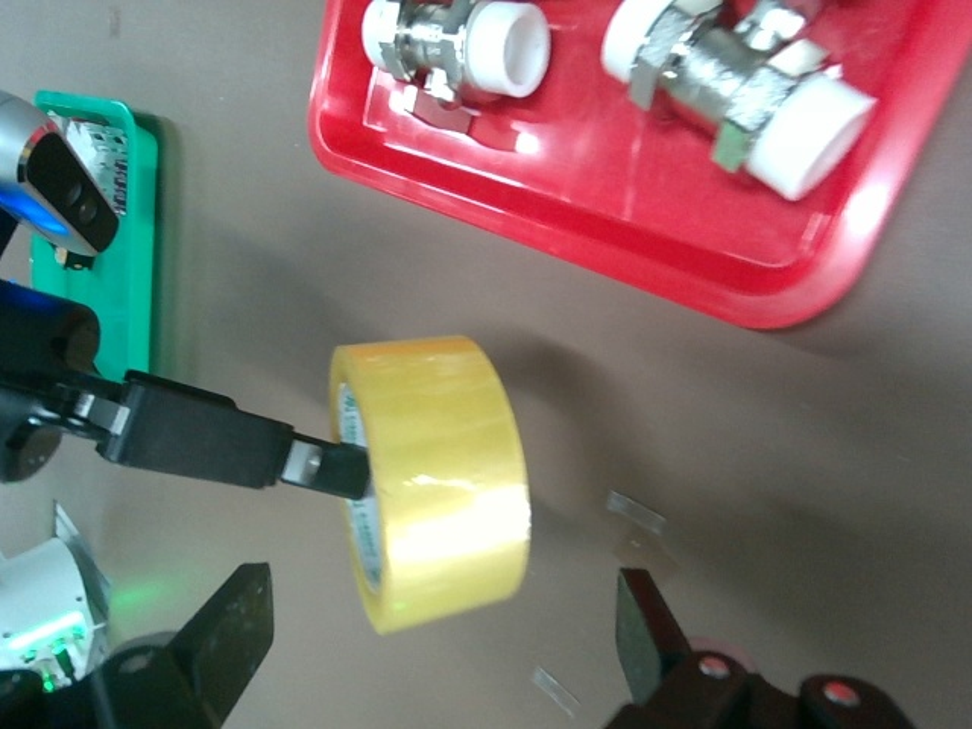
Query: Camera-frame coordinates of the tape (x right, y down, z forward), in inches?
Result: (-0.7, 2.1, 7.9)
